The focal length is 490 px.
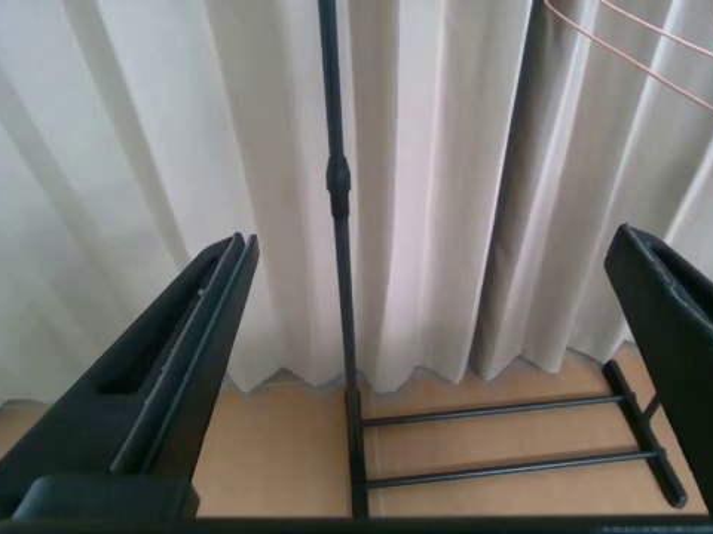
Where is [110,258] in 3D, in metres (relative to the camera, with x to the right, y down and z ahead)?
(-0.507, -0.017, 1.044)

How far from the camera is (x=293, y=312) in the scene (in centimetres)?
118.2

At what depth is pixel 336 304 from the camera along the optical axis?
3.808ft

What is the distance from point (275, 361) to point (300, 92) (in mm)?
771

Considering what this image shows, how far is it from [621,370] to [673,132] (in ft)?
2.461

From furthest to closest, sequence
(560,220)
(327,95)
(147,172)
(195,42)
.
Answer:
(560,220) > (147,172) > (195,42) > (327,95)

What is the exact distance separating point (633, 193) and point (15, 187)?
1226 mm

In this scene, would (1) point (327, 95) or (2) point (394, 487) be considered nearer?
(1) point (327, 95)

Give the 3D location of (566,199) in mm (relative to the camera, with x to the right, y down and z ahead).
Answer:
(449, -145, 1001)

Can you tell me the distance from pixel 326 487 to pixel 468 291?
587 mm

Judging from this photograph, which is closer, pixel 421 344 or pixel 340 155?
pixel 340 155

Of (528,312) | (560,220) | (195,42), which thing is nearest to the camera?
(195,42)

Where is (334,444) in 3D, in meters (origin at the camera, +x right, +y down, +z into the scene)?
(-0.053, 0.458, 1.257)

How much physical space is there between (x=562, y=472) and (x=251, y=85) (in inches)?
43.98

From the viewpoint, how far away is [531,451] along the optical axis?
1.202 meters

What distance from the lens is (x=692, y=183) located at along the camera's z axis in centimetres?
93.0

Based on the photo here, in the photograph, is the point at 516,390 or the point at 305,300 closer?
the point at 305,300

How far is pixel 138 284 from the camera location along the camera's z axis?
3.609 feet

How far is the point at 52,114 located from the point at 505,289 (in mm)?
928

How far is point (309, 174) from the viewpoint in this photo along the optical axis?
35.97 inches

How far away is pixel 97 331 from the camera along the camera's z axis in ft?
3.966

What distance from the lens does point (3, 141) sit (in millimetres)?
864

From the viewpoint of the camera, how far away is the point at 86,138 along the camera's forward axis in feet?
2.813
